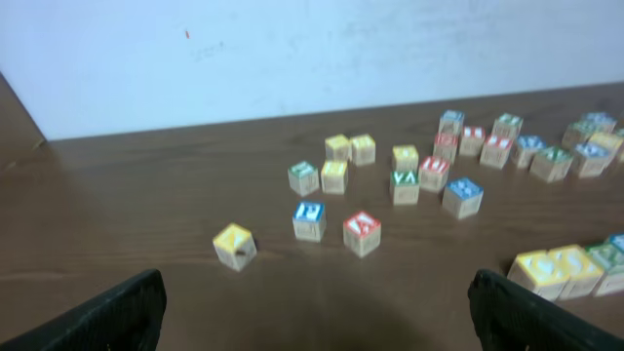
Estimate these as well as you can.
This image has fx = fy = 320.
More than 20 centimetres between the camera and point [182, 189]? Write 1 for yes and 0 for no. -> 1
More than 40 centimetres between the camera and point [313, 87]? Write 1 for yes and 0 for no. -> 1
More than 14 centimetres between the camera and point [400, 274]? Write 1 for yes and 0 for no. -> 1
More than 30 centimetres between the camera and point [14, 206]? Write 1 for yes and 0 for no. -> 1
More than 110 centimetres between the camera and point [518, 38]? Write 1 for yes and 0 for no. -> 0
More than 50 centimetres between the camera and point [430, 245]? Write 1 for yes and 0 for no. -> 0
